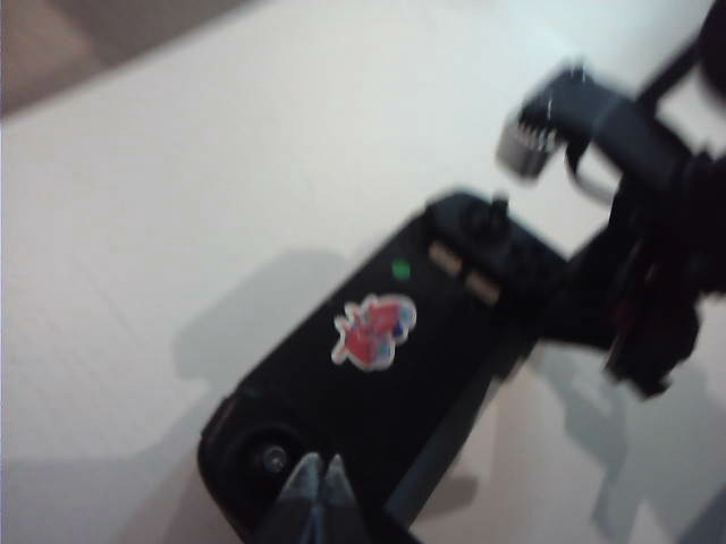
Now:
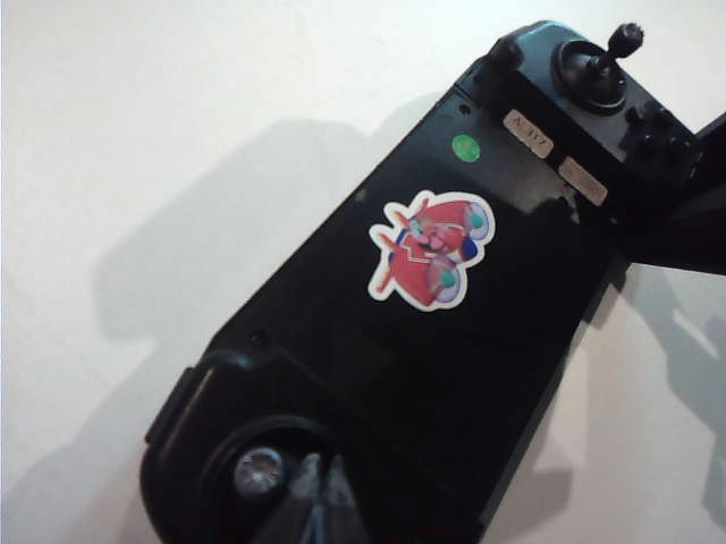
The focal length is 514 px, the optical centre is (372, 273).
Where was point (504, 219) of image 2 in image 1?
[423, 314]
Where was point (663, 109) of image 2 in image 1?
[537, 242]
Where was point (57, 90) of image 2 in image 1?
[163, 237]
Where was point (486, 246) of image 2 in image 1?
[409, 331]
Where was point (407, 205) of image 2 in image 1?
[359, 306]
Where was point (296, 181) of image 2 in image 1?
[298, 286]
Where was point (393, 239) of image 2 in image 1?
[348, 327]
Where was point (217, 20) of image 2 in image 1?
[256, 190]
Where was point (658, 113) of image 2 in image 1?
[532, 245]
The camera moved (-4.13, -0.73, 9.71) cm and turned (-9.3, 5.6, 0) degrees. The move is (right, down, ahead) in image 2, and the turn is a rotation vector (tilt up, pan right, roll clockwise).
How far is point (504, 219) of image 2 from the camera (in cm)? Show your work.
In image 1: (423, 314)
Lens distortion: small
Without the rotation = (423, 314) rotated by (9.3, -5.6, 0) degrees = (372, 230)
Shift in x = 372 − 504 = -132 px
Pixels from centre = 372 − 372 = 0 px
Depth = (focal length × move right − pixels from centre × move ahead) / shift = (514 × (-4.13) − 0 × 9.71) / (-132) = (-2122.82 − 0) / (-132) = -2122.82 / (-132) = 16.1 cm
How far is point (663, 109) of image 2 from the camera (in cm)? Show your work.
In image 1: (537, 242)
Lens distortion: small
Without the rotation = (537, 242) rotated by (9.3, -5.6, 0) degrees = (486, 159)
Shift in x = 486 − 663 = -177 px
Pixels from centre = 486 − 372 = 114 px
Depth = (focal length × move right − pixels from centre × move ahead) / shift = (514 × (-4.13) − 114 × 9.71) / (-177) = (-2122.82 − 1106.94) / (-177) = -3229.76 / (-177) = 18.2 cm
